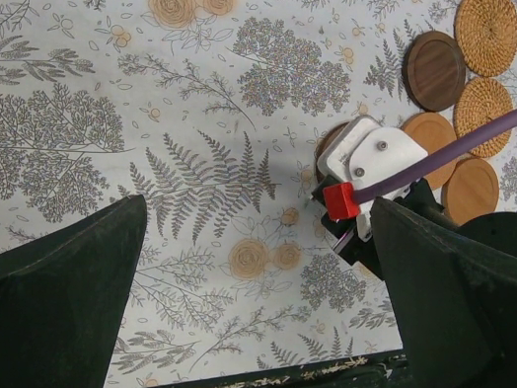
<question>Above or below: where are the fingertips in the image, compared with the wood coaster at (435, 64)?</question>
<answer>The fingertips appear below the wood coaster at (435, 64) in the image.</answer>
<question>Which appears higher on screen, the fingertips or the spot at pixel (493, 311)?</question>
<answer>In the image, the fingertips appear higher than the spot at pixel (493, 311).</answer>
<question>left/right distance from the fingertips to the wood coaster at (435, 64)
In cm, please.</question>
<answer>Roughly 19.4 centimetres right.</answer>
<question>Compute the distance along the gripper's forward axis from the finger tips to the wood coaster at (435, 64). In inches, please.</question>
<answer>I'd say 10.9 inches.</answer>
